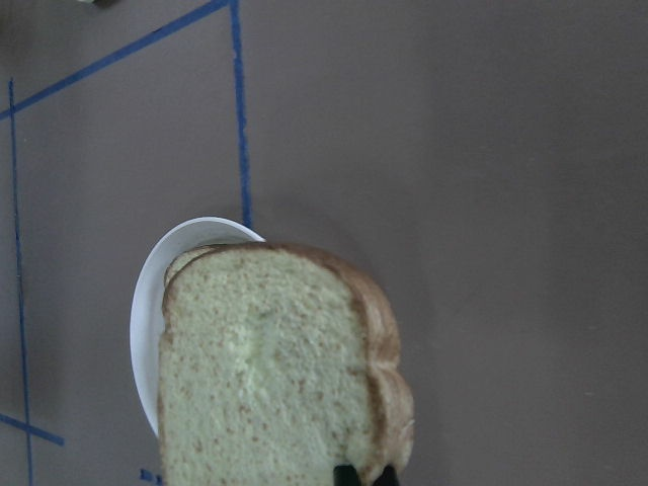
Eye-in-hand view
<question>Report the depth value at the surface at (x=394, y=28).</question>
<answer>28.2cm</answer>
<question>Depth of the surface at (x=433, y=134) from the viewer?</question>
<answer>26.9cm</answer>
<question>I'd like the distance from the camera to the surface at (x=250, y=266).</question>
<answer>17.0cm</answer>
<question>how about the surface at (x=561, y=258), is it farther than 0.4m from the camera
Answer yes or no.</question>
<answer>No</answer>
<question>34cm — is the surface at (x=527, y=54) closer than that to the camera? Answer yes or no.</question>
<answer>Yes</answer>
